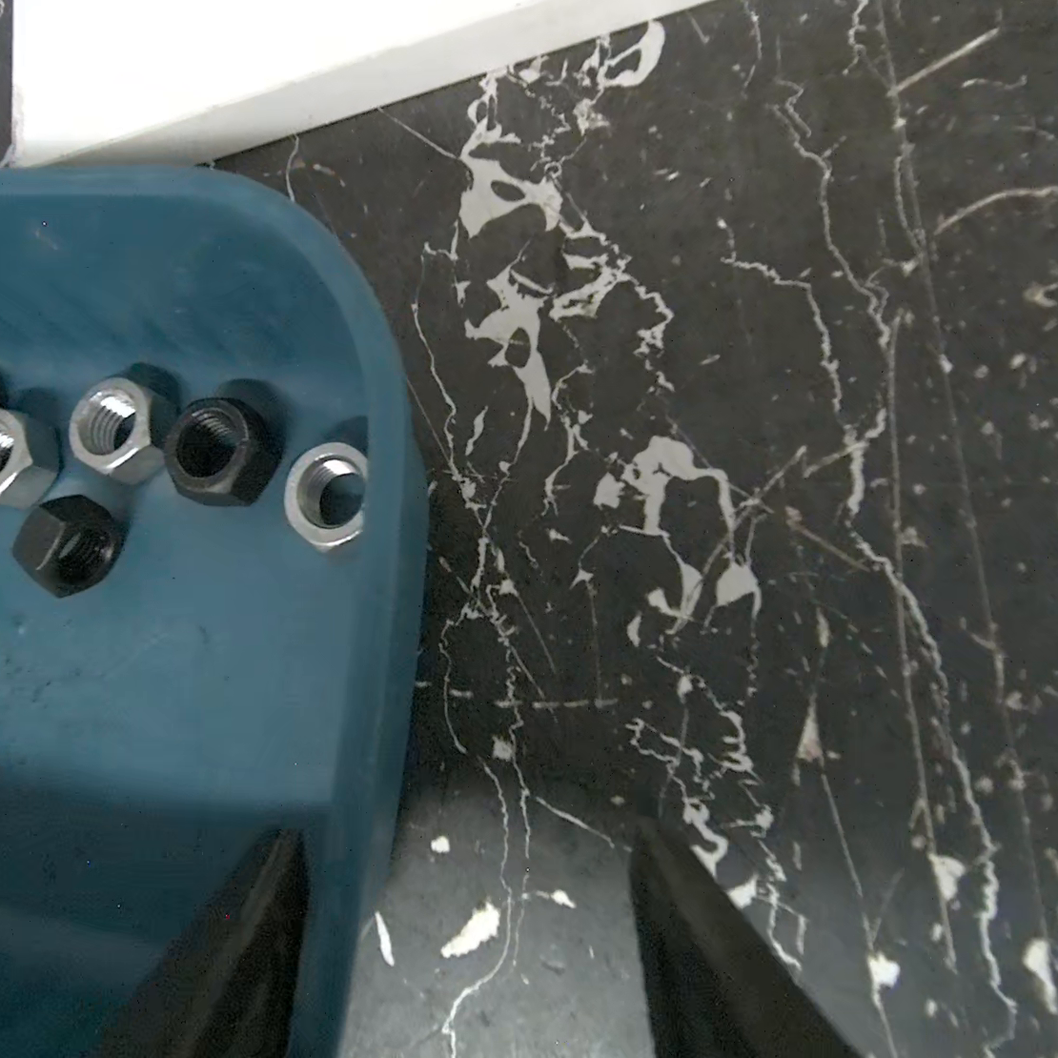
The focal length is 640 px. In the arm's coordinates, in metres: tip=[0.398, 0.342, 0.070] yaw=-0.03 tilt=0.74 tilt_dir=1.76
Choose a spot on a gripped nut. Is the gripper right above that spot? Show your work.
Gripped nut: pixel (222, 448)
Spot straight below the gripper: (520, 795)
Error right in the picture ≈ -0.075 m
Error up in the picture ≈ 0.078 m
Picture right, in the arm's axes = (cos(yaw), sin(yaw)) = (cos(-0.03), sin(-0.03)) = (1.000, -0.030)
Picture up, in the arm's axes = (-sin(yaw), cos(yaw)) = (0.030, 1.000)
Move = error right × picture right + error up × picture up = -0.075 × (1.000, -0.030) + 0.078 × (0.030, 1.000) = (-0.073, 0.080) m
New position = tip + move = (0.398, 0.342) + (-0.073, 0.080) = (0.325, 0.422) m
Length of the move = √((-0.073)² + 0.080²) = 0.108 m
Lined up (within 0.02 m)? 0.108 ≥ 0.02, so no
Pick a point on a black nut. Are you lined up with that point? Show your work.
Black nut: pixel (70, 539)
Spot straight below the gripper: (520, 795)
Error right in the picture ≈ -0.113 m
Error up in the picture ≈ 0.056 m
Picture right, in the arm's axes = (cos(yaw), sin(yaw)) = (cos(-0.03), sin(-0.03)) = (1.000, -0.030)
Picture up, in the arm's axes = (-sin(yaw), cos(yaw)) = (0.030, 1.000)
Move = error right × picture right + error up × picture up = -0.113 × (1.000, -0.030) + 0.056 × (0.030, 1.000) = (-0.111, 0.059) m
New position = tip + move = (0.398, 0.342) + (-0.111, 0.059) = (0.287, 0.401) m
Length of the move = √((-0.111)² + 0.059²) = 0.126 m
Lined up (within 0.02 m)? 0.126 ≥ 0.02, so no
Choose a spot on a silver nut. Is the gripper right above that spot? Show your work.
Silver nut: pixel (6, 448)
Spot straight below the gripper: (520, 795)
Error right in the picture ≈ -0.140 m
Error up in the picture ≈ 0.081 m
Picture right, in the arm's axes = (cos(yaw), sin(yaw)) = (cos(-0.03), sin(-0.03)) = (1.000, -0.030)
Picture up, in the arm's axes = (-sin(yaw), cos(yaw)) = (0.030, 1.000)
Move = error right × picture right + error up × picture up = -0.140 × (1.000, -0.030) + 0.081 × (0.030, 1.000) = (-0.138, 0.085) m
New position = tip + move = (0.398, 0.342) + (-0.138, 0.085) = (0.260, 0.427) m
Length of the move = √((-0.138)² + 0.085²) = 0.162 m
Lined up (within 0.02 m)? 0.162 ≥ 0.02, so no
